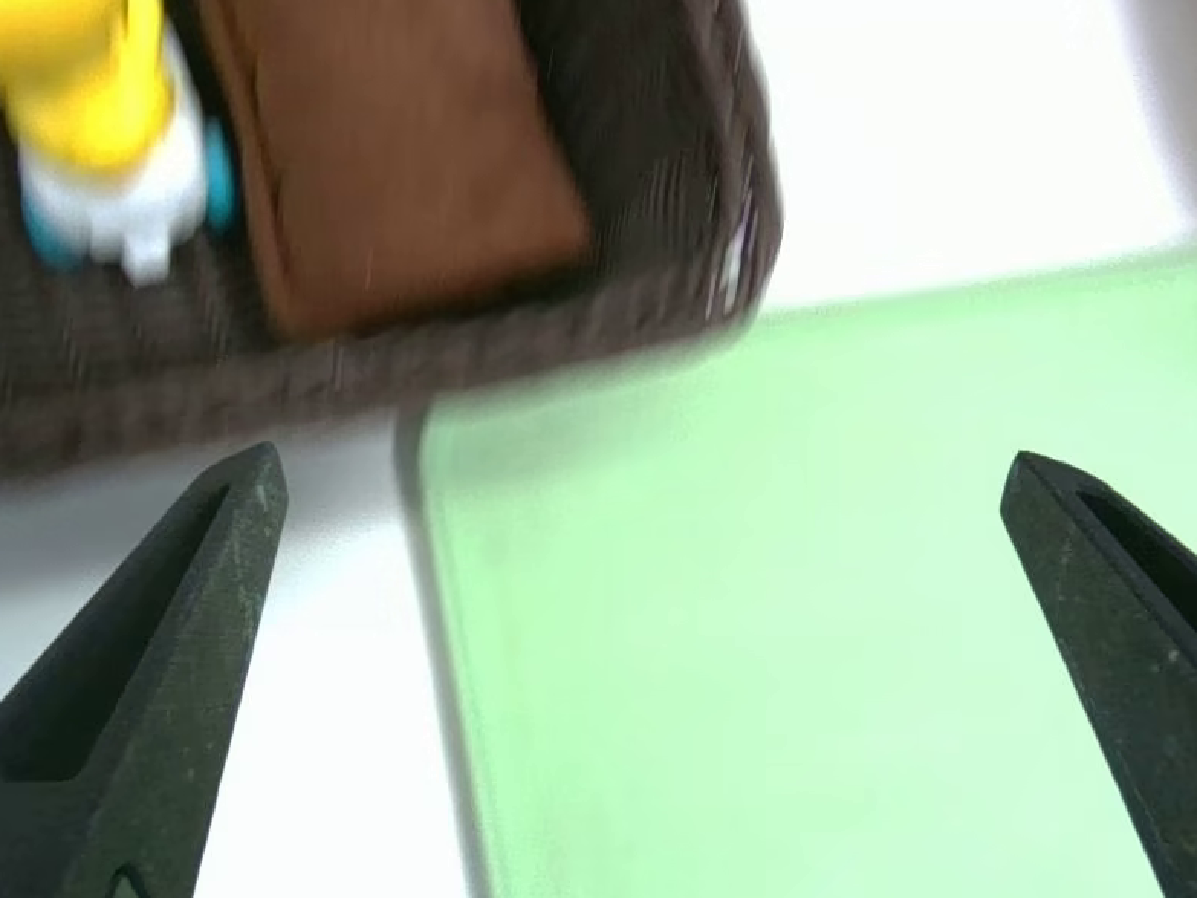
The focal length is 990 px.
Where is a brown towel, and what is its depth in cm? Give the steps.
Pixel: (410, 190)
Opposite edges: (238, 149), (533, 82)
Span in pixels = √((533 − 238)² + (149 − 82)²) = 303 px
True span ≈ 9.0 cm
Distance from the camera = focal length × true span / span in pixels = 990 × 9.0 / 303 = 29.4 cm
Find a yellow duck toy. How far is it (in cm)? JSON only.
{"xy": [29, 25], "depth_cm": 20.6}
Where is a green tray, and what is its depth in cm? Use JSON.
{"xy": [804, 820], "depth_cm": 31.1}
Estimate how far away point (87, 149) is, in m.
0.251
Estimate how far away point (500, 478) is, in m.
0.316
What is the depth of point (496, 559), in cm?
31.2
